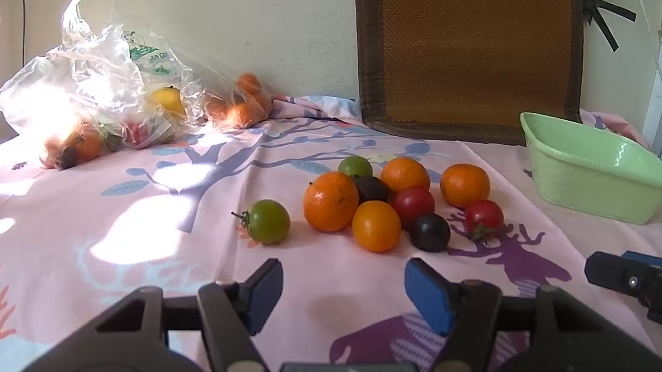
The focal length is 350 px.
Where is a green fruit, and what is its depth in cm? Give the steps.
Position in the image: (265, 220)
Opposite edges: (253, 205), (282, 240)
Apparent span = √((282 - 253)² + (240 - 205)²) = 45 px
Physical span ≈ 2.8 cm
Distance = focal length × physical span / apparent span = 350 × 2.8 / 45 = 21.8 cm
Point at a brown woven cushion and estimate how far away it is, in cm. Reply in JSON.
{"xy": [469, 23], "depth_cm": 45.1}
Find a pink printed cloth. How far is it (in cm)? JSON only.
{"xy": [62, 244], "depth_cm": 18.1}
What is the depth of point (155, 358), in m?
0.056
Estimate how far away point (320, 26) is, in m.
0.461
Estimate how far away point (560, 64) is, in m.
0.476
